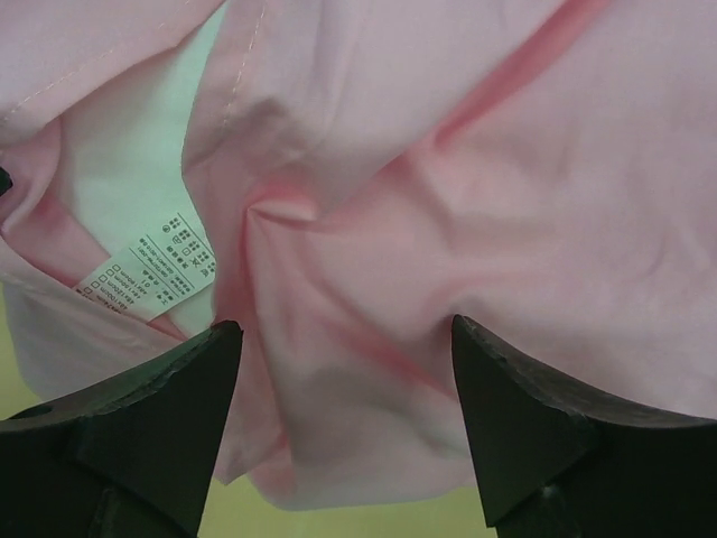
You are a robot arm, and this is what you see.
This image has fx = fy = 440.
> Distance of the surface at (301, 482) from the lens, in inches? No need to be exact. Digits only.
7
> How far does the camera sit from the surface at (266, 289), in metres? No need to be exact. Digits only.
0.16
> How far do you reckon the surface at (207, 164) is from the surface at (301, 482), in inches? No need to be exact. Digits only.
5
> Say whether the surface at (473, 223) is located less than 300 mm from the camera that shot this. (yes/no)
yes
